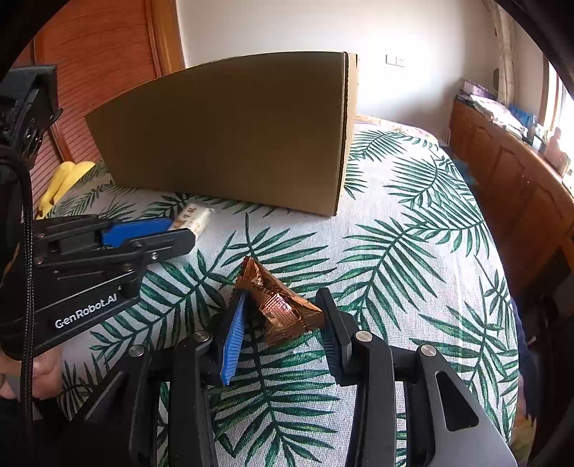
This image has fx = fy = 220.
Operator: I need the actual distance from pixel 233,91 to the copper wrapper at pixel 277,305, not the on-screen one. Use cm. Return JSON.
Robot: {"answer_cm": 13}
Operator: How far does the copper wrapper at pixel 277,305 lie from the point of view of this shot, in cm? Return JSON.
Robot: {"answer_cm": 10}
Operator: Need depth of pixel 183,139 from the camera. Use cm. Return JSON.
Robot: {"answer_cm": 15}
Operator: What's the length of the vector from pixel 260,131 to pixel 278,180, in cm? Return JSON.
Robot: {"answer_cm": 4}
